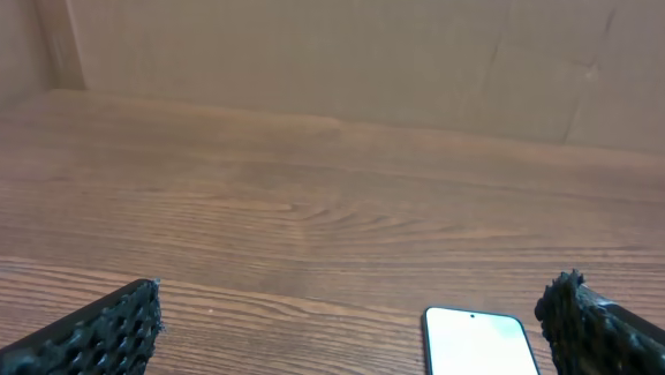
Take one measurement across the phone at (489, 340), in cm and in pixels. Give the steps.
True size: about 7.5 cm
Edge pixels: (425, 340), (527, 340)
Apparent size = 527 - 425 = 102 px
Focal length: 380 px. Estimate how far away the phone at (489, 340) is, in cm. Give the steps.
Distance = focal length * true size / apparent size = 380 * 7.5 / 102 = 27.9 cm
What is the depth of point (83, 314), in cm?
6.9
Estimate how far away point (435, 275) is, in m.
0.331
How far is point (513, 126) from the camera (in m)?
0.605
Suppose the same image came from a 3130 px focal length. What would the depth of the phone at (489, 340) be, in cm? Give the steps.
Distance = focal length * true size / apparent size = 3130 * 7.5 / 102 = 230.1 cm
